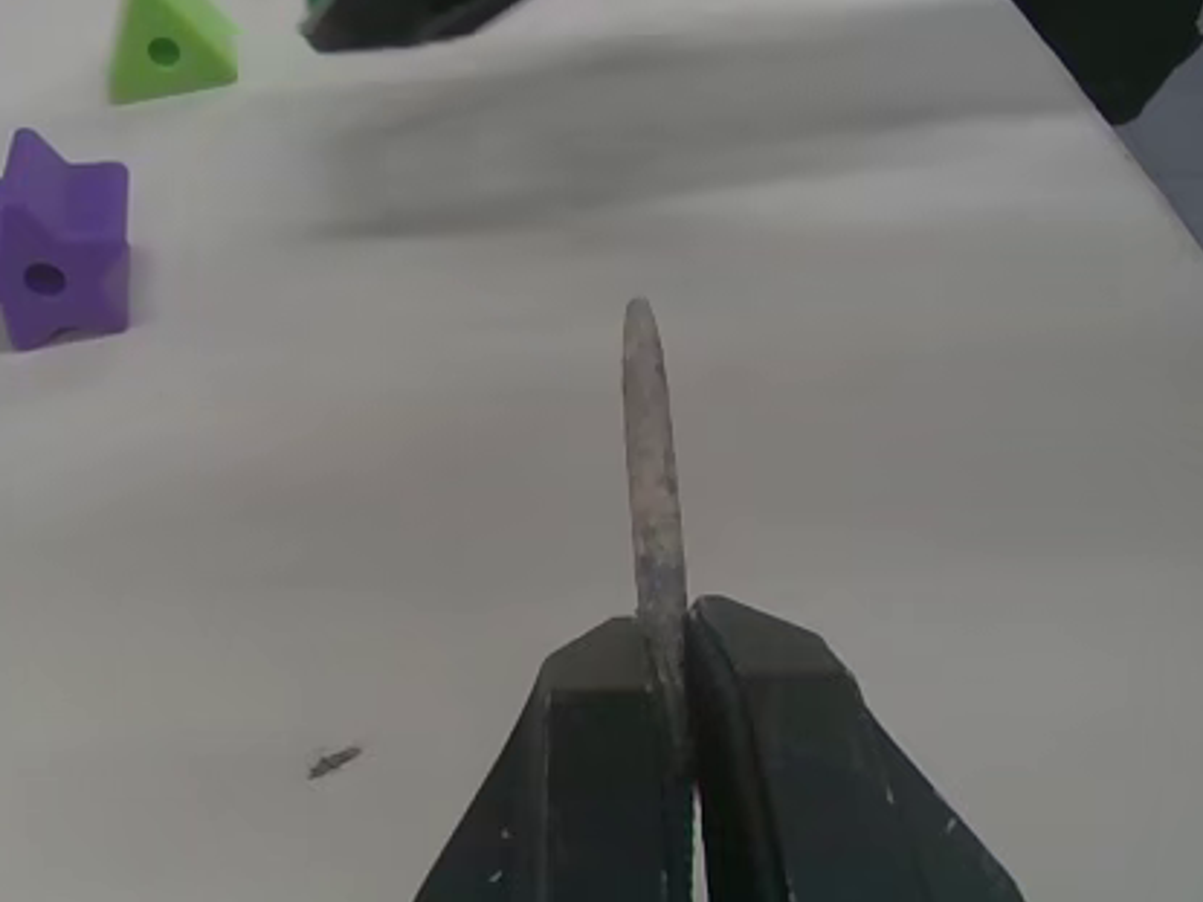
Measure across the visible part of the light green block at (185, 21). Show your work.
Physical size ≈ 2.8 cm
Edge pixels: (120, 21), (227, 21)
Size in pixels = 227 − 120 = 107 px
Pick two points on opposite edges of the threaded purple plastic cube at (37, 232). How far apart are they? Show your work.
Physical size ≈ 4.1 cm
Edge pixels: (37, 134), (37, 346)
Size in pixels = 346 − 134 = 212 px
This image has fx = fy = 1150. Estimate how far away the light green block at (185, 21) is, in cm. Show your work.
Distance from the camera = focal length × physical size / size in pixels = 1150 × 2.8 / 107 = 30.1 cm
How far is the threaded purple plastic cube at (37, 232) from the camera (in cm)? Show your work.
Distance from the camera = focal length × physical size / size in pixels = 1150 × 4.1 / 212 = 22.2 cm
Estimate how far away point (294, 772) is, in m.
0.157
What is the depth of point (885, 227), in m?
0.234
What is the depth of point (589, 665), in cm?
8.5
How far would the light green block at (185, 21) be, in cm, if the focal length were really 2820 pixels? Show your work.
Distance from the camera = focal length × physical size / size in pixels = 2820 × 2.8 / 107 = 73.8 cm
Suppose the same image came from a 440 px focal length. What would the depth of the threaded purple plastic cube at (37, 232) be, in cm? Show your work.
Distance from the camera = focal length × physical size / size in pixels = 440 × 4.1 / 212 = 8.5 cm
